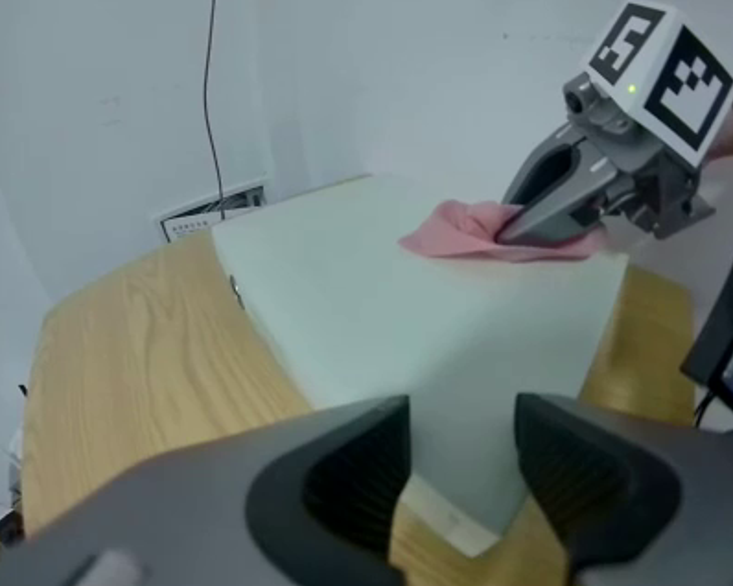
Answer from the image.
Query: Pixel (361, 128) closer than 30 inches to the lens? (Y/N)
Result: Y.
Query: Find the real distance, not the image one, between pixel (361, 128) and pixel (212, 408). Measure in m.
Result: 0.537 metres.
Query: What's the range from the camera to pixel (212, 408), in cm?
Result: 20.1 centimetres.
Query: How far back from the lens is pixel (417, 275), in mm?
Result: 151 millimetres.
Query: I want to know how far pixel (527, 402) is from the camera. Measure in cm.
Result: 8.6 centimetres.
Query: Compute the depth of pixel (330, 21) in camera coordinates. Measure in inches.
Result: 17.5 inches.
